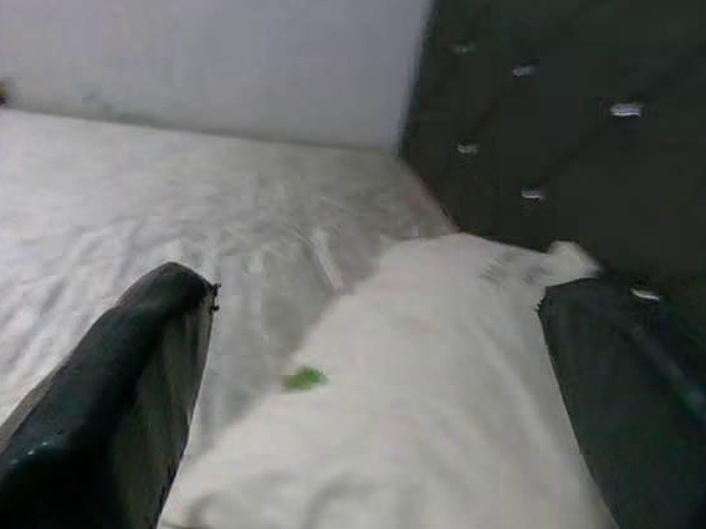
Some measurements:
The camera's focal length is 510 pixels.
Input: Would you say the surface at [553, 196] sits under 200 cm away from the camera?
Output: yes
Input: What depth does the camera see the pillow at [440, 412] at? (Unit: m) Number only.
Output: 0.408
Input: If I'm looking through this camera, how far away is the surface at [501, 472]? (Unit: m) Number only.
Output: 0.373
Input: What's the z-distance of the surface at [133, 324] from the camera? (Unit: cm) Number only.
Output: 7.1
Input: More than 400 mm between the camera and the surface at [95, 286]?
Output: yes
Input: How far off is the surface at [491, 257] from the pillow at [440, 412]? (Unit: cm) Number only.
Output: 32.3
